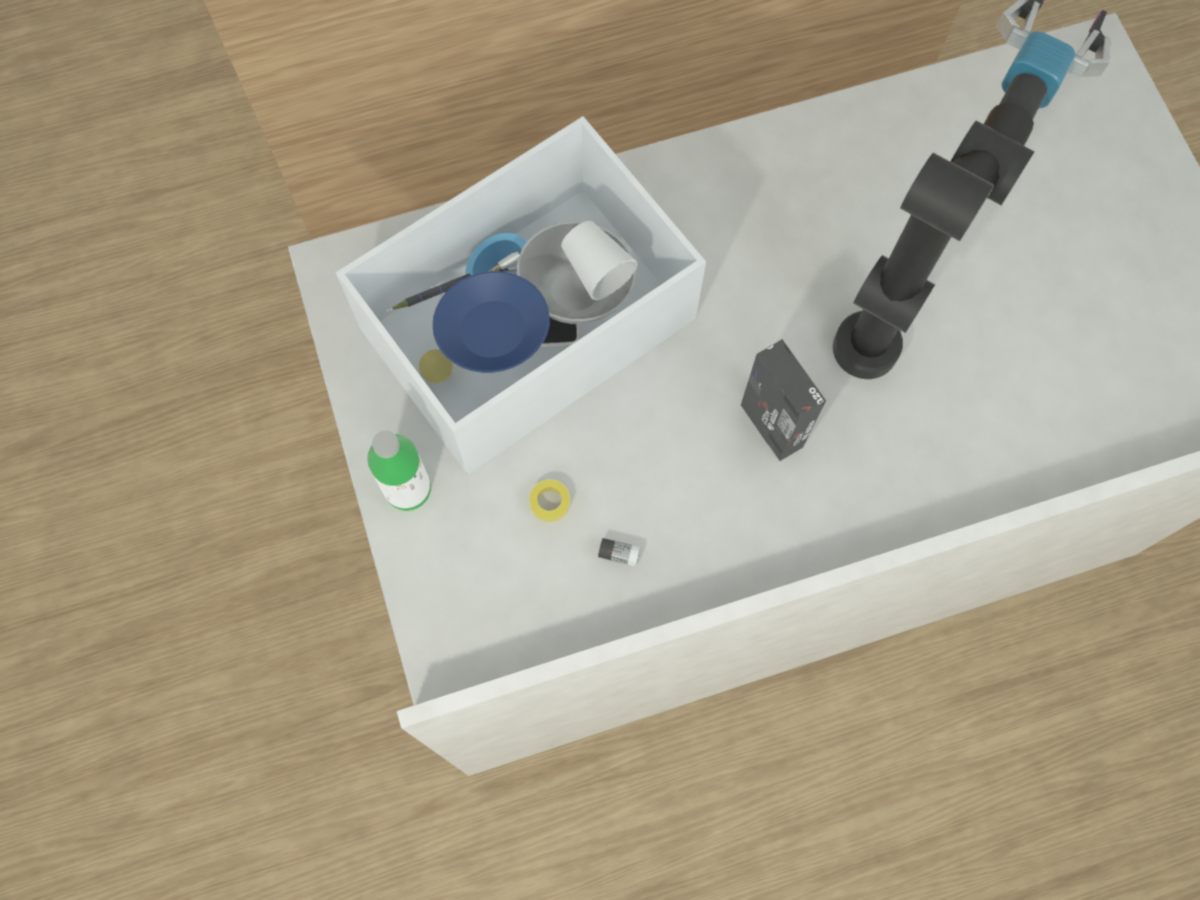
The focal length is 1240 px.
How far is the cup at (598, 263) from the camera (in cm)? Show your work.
True size ≈ 10.0 cm
Edge pixels: (568, 233), (621, 286)
Apparent size = √((621 − 568)² + (286 − 233)²) = 75 px
Distance from the camera = focal length × true size / apparent size = 1240 × 10.0 / 75 = 165.3 cm
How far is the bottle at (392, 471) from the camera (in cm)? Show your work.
True size ≈ 5.7 cm
Edge pixels: (376, 480), (419, 459)
Apparent size = √((419 − 376)² + (480 − 459)²) = 48 px
Distance from the camera = focal length × true size / apparent size = 1240 × 5.7 / 48 = 147.2 cm
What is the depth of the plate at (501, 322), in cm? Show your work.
True size ≈ 14.5 cm
Edge pixels: (433, 322), (548, 322)
Apparent size = 548 − 433 = 115 px
Distance from the camera = focal length × true size / apparent size = 1240 × 14.5 / 115 = 156.3 cm
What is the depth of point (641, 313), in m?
1.554
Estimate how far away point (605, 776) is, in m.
2.196
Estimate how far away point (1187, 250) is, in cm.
174.6
